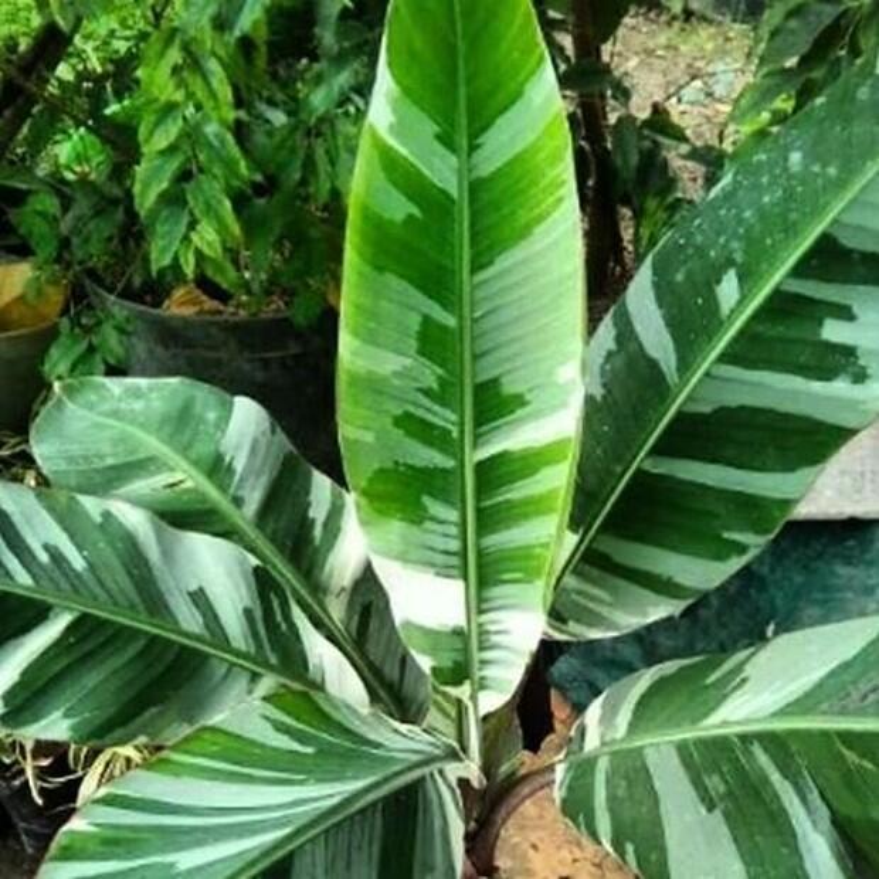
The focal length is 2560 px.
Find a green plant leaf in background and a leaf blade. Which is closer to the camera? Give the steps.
Green plant leaf in background: pixel (231, 501), depth ~ 191.0 cm
Leaf blade: pixel (250, 793), depth ~ 170.9 cm
Comparison: 170.9 < 191.0
Closer: leaf blade
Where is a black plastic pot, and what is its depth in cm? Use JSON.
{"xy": [245, 365], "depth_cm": 250.3}
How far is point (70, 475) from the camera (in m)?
1.927
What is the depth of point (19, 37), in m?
2.621
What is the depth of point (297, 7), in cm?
223.5
